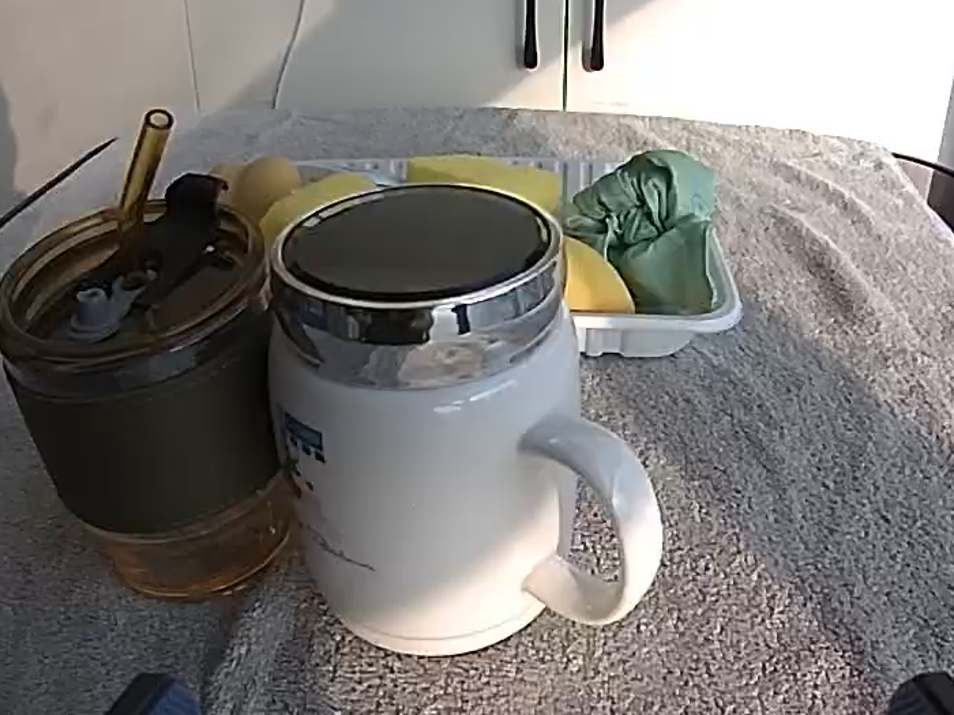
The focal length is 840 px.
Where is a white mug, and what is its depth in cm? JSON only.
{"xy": [427, 396], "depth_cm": 19.4}
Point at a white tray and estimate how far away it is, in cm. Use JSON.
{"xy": [601, 335], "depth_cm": 35.8}
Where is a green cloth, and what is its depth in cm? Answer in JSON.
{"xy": [646, 211], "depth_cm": 39.7}
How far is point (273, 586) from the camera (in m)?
0.266
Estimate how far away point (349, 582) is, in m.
0.231
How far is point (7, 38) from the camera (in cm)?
71.4
